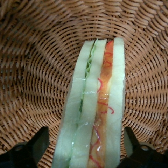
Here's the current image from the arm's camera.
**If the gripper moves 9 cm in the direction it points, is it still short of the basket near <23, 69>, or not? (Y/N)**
N

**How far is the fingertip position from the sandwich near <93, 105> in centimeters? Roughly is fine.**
6 cm

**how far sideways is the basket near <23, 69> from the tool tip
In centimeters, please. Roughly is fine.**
9 cm to the left

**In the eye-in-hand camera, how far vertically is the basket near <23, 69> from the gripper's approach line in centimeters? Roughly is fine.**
7 cm up

